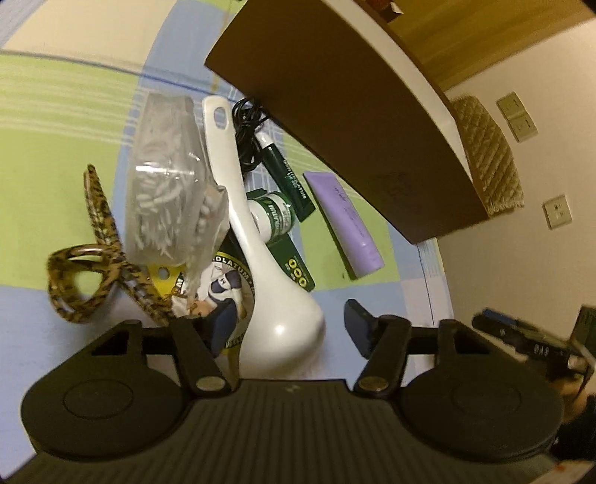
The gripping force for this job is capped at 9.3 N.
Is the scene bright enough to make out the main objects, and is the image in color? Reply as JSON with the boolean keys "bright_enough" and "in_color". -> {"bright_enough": true, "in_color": true}
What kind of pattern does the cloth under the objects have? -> Blue, green and cream checks
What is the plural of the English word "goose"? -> Geese
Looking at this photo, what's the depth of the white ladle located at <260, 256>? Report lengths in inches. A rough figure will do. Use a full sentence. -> The z-distance from the camera to the white ladle located at <260, 256> is 6 in.
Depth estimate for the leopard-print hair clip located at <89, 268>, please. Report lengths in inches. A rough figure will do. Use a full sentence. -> The z-distance from the camera to the leopard-print hair clip located at <89, 268> is 5 in.
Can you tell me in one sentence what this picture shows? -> A black gripper faces a cluster of small household items, including a white ladle, a purple tube and a clear bag of white pieces, on a checked cloth beside a large brown box.
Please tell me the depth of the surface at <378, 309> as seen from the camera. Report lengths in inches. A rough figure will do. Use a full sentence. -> Along the camera's viewing axis, the surface at <378, 309> is 11 in out.
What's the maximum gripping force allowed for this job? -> 9.3 N
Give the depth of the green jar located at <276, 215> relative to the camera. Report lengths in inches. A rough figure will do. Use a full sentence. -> The distance from the camera to the green jar located at <276, 215> comes out to 7 in.
